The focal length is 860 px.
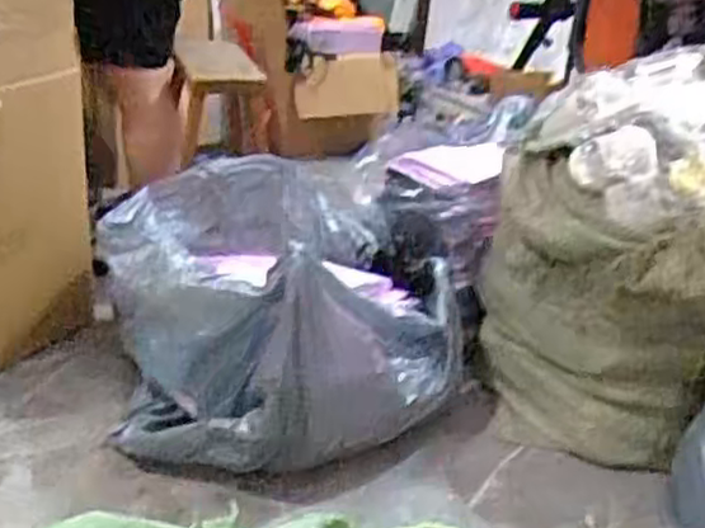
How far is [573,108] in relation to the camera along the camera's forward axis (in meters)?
1.545

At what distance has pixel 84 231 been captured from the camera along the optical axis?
1762 mm

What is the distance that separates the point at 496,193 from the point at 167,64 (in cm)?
86.4

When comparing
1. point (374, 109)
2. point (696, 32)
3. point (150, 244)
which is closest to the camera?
point (150, 244)

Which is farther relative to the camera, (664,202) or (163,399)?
(163,399)

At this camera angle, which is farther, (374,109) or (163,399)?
(374,109)

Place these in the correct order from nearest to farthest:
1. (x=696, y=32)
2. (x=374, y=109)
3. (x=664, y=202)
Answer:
(x=664, y=202)
(x=696, y=32)
(x=374, y=109)

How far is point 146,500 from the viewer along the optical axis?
1.327 meters

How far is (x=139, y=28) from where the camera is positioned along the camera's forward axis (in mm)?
1995

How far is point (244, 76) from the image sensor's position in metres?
1.888

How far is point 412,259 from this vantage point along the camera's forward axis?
5.857 feet

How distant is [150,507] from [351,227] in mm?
686

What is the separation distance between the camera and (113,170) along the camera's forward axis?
2.177 meters

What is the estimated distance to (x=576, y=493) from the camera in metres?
1.489

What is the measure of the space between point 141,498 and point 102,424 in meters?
0.243

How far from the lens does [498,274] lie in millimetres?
1634

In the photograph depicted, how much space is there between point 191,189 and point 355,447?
2.053 ft

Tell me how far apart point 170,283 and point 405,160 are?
2.242ft

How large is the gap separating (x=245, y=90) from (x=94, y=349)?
26.03 inches

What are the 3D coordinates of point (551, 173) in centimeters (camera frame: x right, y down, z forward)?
(35.4, -16.1, 153.4)

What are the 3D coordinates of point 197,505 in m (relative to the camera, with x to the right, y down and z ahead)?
(-0.245, 0.383, 1.356)

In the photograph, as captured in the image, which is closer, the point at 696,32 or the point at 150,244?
the point at 150,244

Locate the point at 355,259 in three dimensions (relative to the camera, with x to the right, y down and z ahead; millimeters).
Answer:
(6, -8, 1753)
